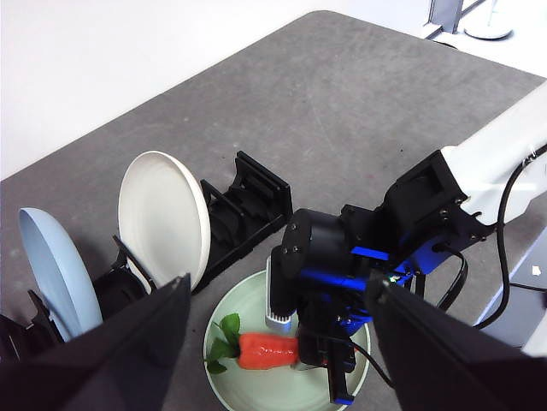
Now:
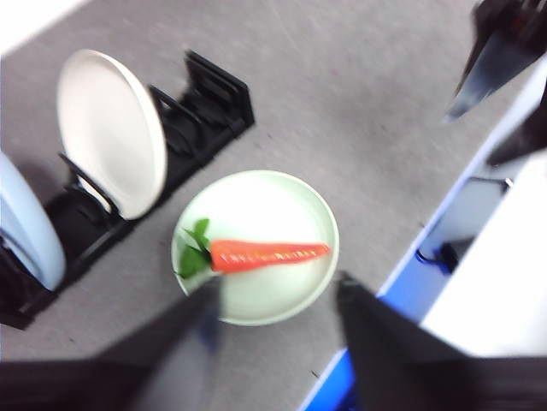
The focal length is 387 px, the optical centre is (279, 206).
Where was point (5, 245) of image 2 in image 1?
[50, 317]
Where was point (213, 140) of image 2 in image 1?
[253, 233]
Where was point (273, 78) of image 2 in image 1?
[312, 178]
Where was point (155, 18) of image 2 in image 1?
[212, 118]
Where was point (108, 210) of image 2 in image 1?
[150, 293]
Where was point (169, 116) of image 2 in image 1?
[215, 207]
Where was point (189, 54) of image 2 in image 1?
[239, 154]
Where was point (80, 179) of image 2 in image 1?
[128, 260]
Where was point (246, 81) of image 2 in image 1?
[288, 181]
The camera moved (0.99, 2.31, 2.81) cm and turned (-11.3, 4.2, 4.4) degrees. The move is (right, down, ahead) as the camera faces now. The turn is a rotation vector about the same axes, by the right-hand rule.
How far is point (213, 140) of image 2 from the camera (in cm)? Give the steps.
Match in image 1: (253, 233)
Lens distortion: small
With the camera's turn undone = (253, 233) rotated by (11.3, -4.2, -4.4) degrees = (223, 159)
Disparity in y = 159 - 140 = 19 px
Pixels from centre = 159 - 206 = -47 px
Depth = (focal length · move down - pixels from centre · move ahead) / disparity = (387 · 2.31 - (-47) · 2.81) / 19 = (893.97 - (-132.07)) / 19 = 1026.04 / 19 = 54.0 cm
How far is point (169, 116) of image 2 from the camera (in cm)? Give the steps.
Match in image 1: (215, 207)
Lens distortion: small
With the camera's turn undone = (215, 207) rotated by (11.3, -4.2, -4.4) degrees = (181, 135)
Disparity in y = 135 - 116 = 19 px
Pixels from centre = 135 - 206 = -71 px
Depth = (focal length · move down - pixels from centre · move ahead) / disparity = (387 · 2.31 - (-71) · 2.81) / 19 = (893.97 - (-199.51)) / 19 = 1093.48 / 19 = 57.6 cm
